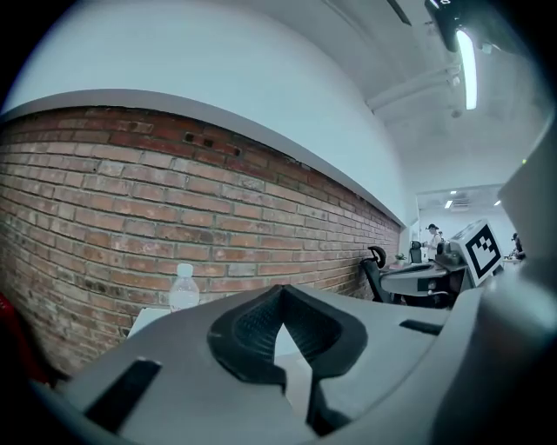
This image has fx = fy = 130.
From the camera's viewpoint, the closer of the surface at (314, 152) and the surface at (204, 221) is the surface at (204, 221).
The depth of the surface at (366, 139) minus the depth of the surface at (313, 185) comes out to 22.0 cm.
Along the camera's viewing axis, the surface at (181, 212) is 38.0 cm out.
